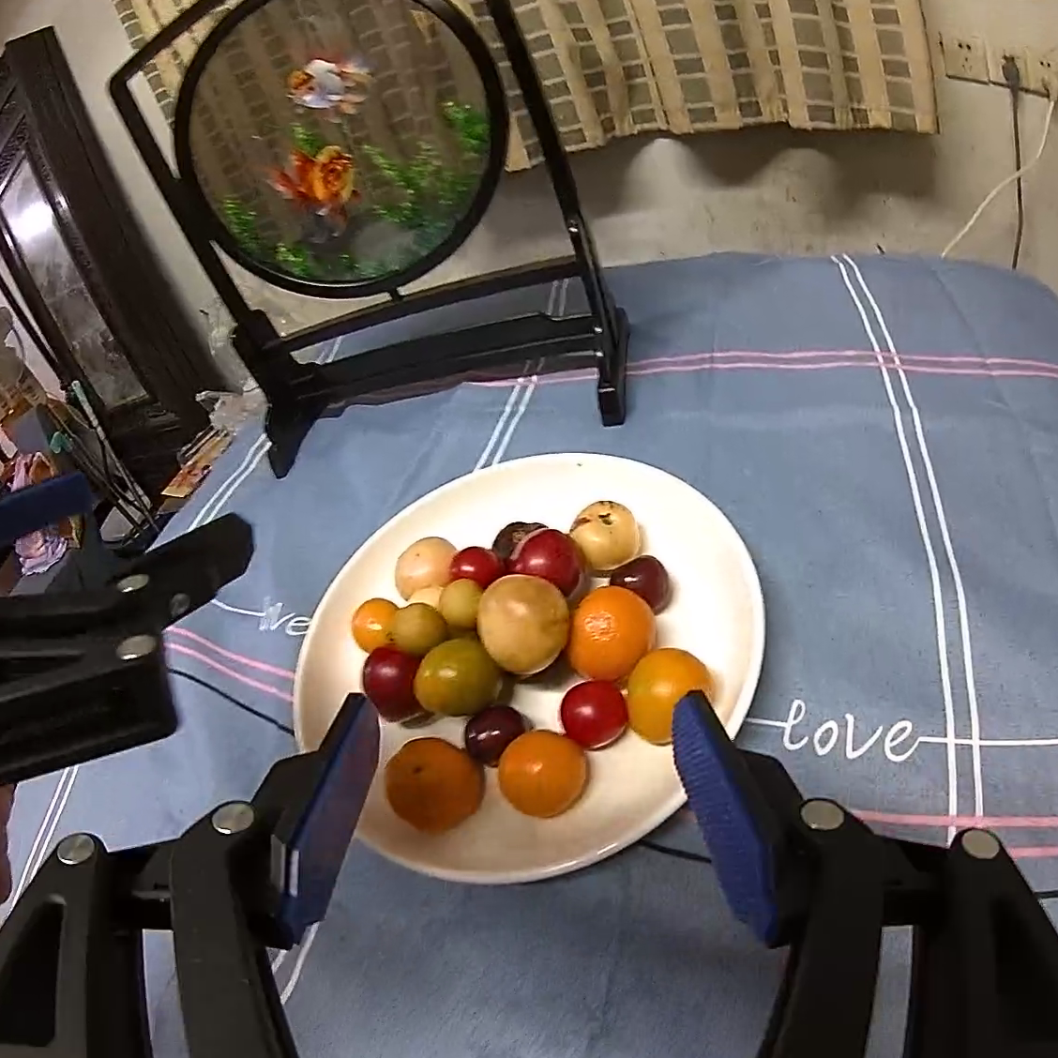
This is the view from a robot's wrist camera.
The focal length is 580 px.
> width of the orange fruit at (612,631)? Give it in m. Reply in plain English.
Just about 0.039m.
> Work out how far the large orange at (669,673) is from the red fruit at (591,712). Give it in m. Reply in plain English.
Around 0.039m, point to point.
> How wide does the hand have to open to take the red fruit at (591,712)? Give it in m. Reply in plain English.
Approximately 0.030m.
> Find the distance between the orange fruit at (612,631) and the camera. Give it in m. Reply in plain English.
About 0.258m from the camera.
